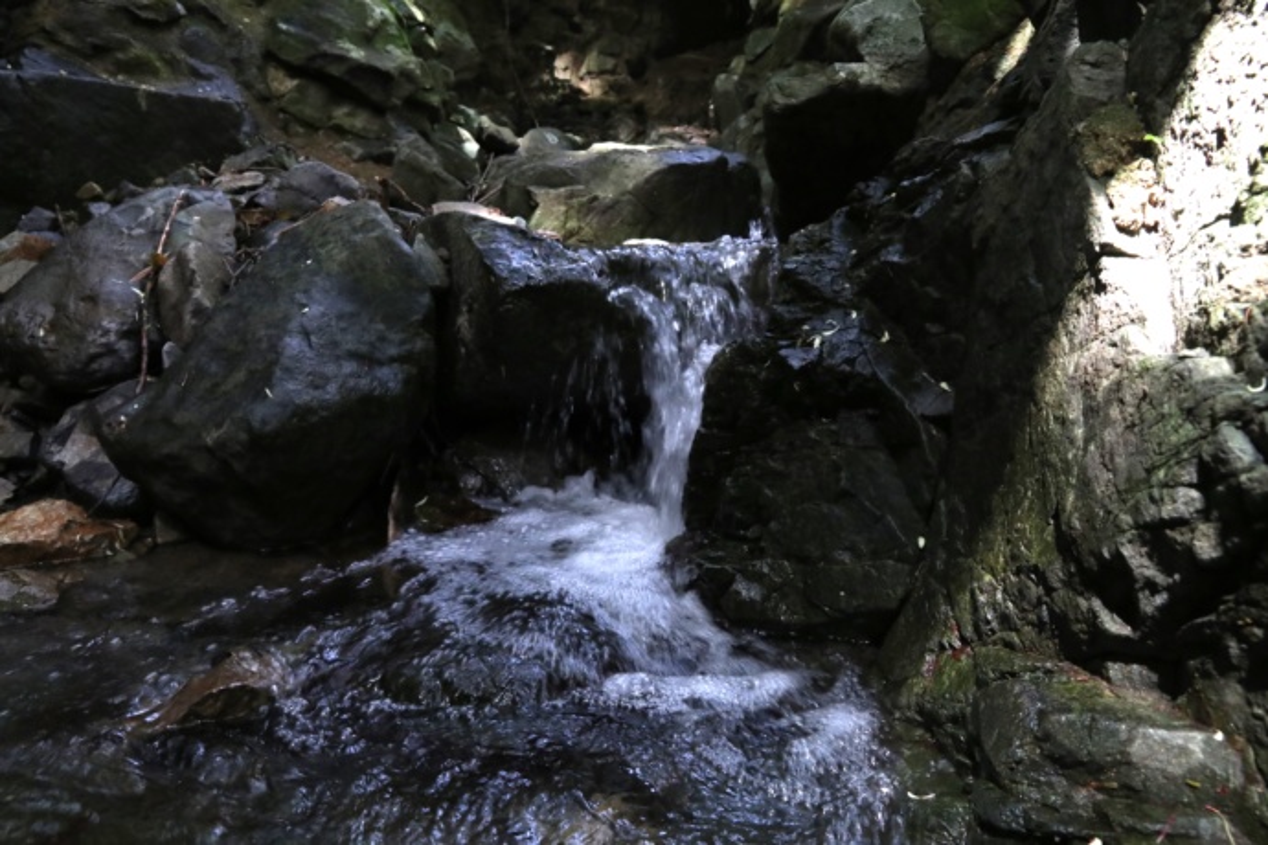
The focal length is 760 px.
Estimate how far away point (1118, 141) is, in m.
2.643
